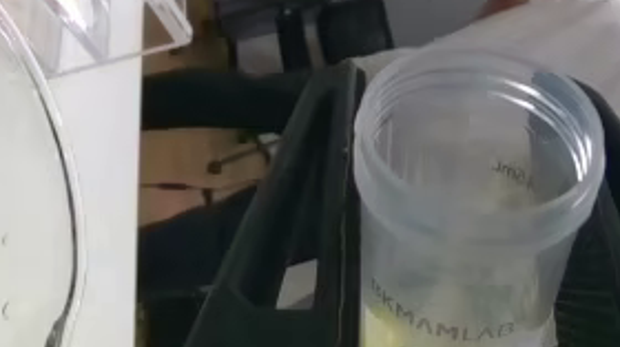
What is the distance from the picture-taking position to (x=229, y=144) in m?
3.146

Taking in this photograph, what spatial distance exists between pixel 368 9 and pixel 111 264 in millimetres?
2767

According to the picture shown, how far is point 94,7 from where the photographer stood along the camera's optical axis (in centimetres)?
40.8

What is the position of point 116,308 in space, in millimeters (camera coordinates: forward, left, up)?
(372, 94, -66)

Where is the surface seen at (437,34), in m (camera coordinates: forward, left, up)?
(3.694, -0.673, 0.732)

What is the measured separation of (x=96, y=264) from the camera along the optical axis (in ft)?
1.194

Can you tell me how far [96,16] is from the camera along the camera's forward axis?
1.345ft

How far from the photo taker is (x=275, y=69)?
342.2cm

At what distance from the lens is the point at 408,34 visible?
366.0cm

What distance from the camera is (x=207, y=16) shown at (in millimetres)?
3231

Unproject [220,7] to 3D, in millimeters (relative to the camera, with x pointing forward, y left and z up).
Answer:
(3411, 412, 784)

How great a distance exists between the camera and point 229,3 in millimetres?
3384

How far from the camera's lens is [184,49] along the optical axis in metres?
2.845
